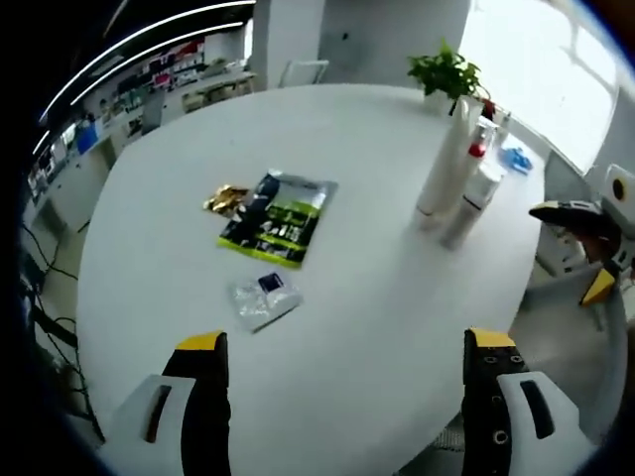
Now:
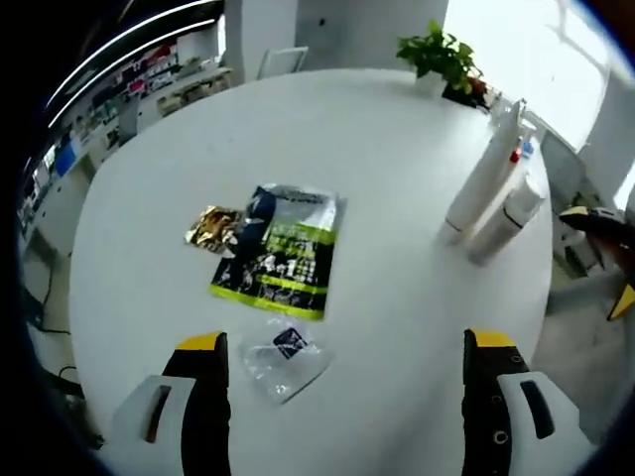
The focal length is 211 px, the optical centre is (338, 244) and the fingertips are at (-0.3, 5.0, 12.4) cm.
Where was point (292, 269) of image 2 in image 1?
[284, 231]
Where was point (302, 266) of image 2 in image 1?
[291, 230]
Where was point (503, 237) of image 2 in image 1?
[466, 219]
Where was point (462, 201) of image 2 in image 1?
[428, 188]
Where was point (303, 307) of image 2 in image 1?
[286, 259]
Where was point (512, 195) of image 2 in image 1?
[471, 182]
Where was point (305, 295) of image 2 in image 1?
[289, 250]
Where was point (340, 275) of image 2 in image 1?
[320, 242]
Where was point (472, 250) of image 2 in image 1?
[441, 234]
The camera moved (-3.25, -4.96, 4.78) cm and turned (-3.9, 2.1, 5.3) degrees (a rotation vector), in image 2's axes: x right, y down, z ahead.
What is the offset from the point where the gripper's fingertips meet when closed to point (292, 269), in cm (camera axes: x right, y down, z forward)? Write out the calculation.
In image 1: (284, 231)
Lens distortion: small
Without the rotation = (284, 231) rotated by (3.9, -2.1, -5.3) degrees = (274, 222)
Parallax in y = 222 - 269 = -47 px
Pixels from centre = 222 - 244 = -22 px
Depth = (focal length * move down - pixels from centre * move ahead) / parallax = (211 * (-4.96) - (-22) * 4.78) / (-47) = (-1046.56 - (-105.16)) / (-47) = -941.4 / (-47) = 20.0 cm
Right of the camera = (x - centre x) * depth / focal length = (292 - 338) * 20.0 / 211 = -4.4 cm
Down from the camera = (y - centre y) * depth / focal length = (269 - 244) * 20.0 / 211 = 2.4 cm
From the fingertips = (right, down, depth) - fingertips = (-4.4, 2.4, 20.0) - (-0.3, 5.0, 12.4) = (-4.1, -2.6, 7.6) cm
Between the fingers? no
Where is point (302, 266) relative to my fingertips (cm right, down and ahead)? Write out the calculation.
In image 1: (291, 230)
Lens distortion: small
Without the rotation = (291, 230) rotated by (3.9, -2.1, -5.3) degrees = (281, 220)
Parallax in y = 220 - 266 = -46 px
Pixels from centre = 220 - 244 = -24 px
Depth = (focal length * move down - pixels from centre * move ahead) / parallax = (211 * (-4.96) - (-24) * 4.78) / (-46) = (-1046.56 - (-114.72)) / (-46) = -931.84 / (-46) = 20.3 cm
Right of the camera = (x - centre x) * depth / focal length = (302 - 338) * 20.3 / 211 = -3.5 cm
Down from the camera = (y - centre y) * depth / focal length = (266 - 244) * 20.3 / 211 = 2.1 cm
From the fingertips = (right, down, depth) - fingertips = (-3.5, 2.1, 20.3) - (-0.3, 5.0, 12.4) = (-3.2, -2.9, 7.9) cm
Between the fingers? no
